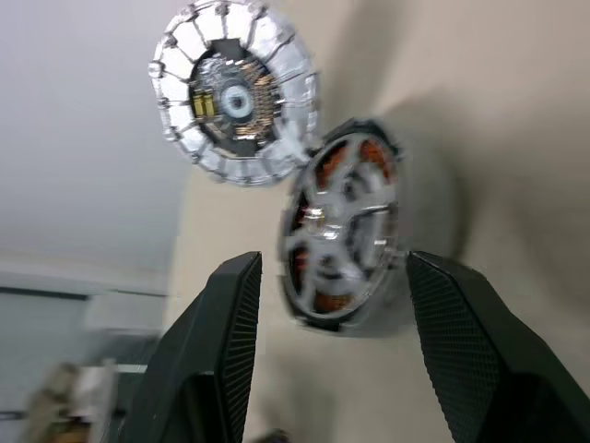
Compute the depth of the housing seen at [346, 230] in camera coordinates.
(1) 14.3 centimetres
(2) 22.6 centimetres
(1)
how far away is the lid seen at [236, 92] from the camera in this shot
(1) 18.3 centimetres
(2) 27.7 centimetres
(1)
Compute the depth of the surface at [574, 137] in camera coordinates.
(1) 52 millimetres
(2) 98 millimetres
(2)
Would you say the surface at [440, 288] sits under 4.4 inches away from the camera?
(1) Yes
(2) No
(1)
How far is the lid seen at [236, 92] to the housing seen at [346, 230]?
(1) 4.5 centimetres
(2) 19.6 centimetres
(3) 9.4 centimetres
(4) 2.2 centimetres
(3)
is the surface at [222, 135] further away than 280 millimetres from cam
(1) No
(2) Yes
(1)
